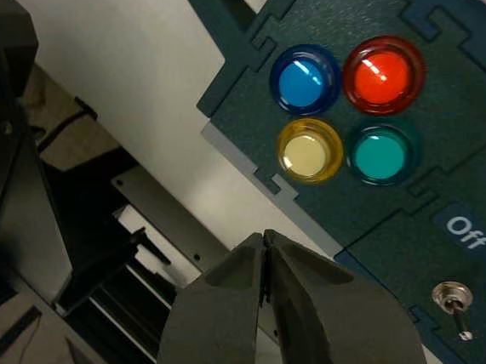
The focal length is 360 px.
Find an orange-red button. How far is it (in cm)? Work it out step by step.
Location: (384, 70)
Endpoints: (343, 75), (424, 75)
Size in the image = 424 − 343 = 81 px
Actual size ≈ 3.2 cm
Depth = focal length × actual size / size in the image = 360 × 3.2 / 81 = 14.2 cm
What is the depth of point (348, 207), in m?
0.184
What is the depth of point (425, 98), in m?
0.152
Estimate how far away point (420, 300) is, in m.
0.187
